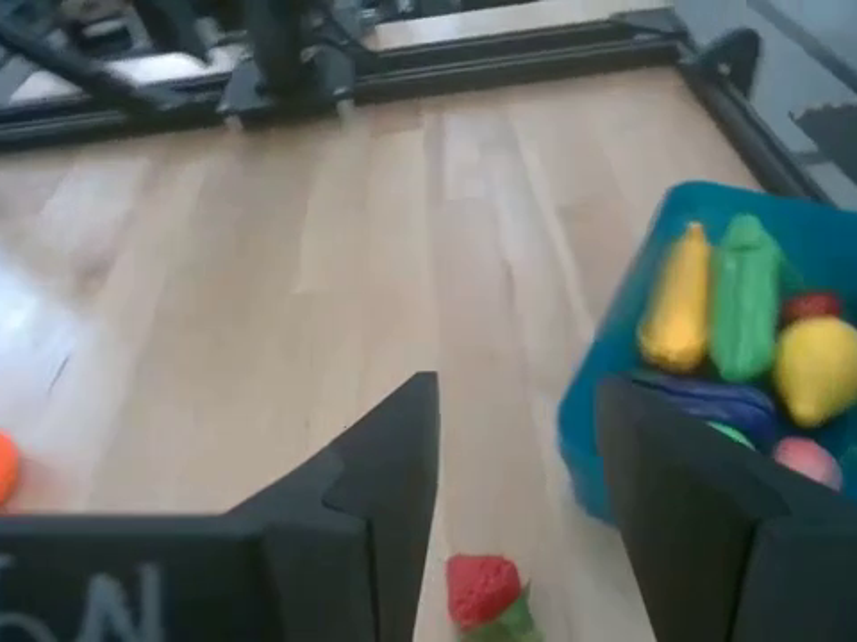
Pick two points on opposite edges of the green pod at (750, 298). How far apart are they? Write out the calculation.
Actual size ≈ 3.2 cm
Edge pixels: (714, 297), (780, 300)
Size in the image = √((780 - 714)² + (300 - 297)²) = 66 px
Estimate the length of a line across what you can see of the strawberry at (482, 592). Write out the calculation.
Actual size ≈ 3.0 cm
Edge pixels: (449, 592), (522, 592)
Size in the image = 522 - 449 = 73 px
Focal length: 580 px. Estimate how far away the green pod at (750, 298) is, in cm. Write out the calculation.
Distance from the camera = focal length × actual size / size in the image = 580 × 3.2 / 66 = 28.1 cm
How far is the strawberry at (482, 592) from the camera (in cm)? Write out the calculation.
Distance from the camera = focal length × actual size / size in the image = 580 × 3.0 / 73 = 23.8 cm
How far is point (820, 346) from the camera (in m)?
0.274
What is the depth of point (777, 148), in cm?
42.0
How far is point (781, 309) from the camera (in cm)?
30.5
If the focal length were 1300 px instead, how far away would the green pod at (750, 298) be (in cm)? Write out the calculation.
Distance from the camera = focal length × actual size / size in the image = 1300 × 3.2 / 66 = 63.0 cm
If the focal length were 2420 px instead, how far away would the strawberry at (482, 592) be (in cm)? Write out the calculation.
Distance from the camera = focal length × actual size / size in the image = 2420 × 3.0 / 73 = 99.5 cm
